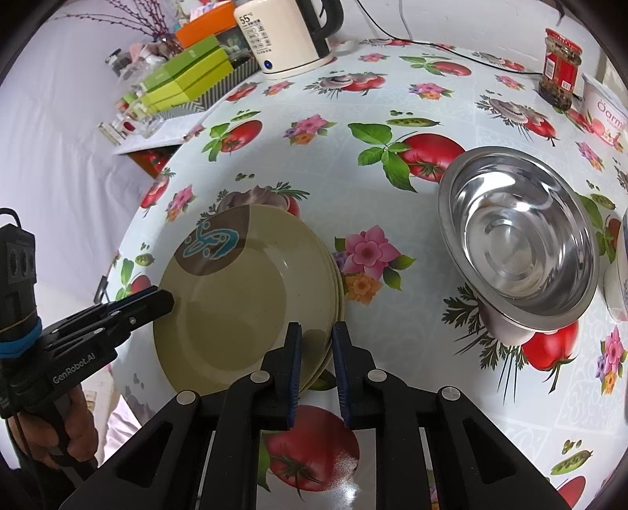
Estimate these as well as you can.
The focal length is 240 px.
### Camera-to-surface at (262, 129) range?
27.1 cm

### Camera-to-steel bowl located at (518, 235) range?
13.1 cm

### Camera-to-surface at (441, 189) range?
12.4 cm

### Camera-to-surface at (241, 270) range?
16.5 cm

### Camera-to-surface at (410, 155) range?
18.6 cm

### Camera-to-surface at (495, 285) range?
12.7 cm

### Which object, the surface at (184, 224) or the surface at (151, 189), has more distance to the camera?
the surface at (151, 189)

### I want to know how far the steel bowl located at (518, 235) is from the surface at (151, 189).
46.0 cm

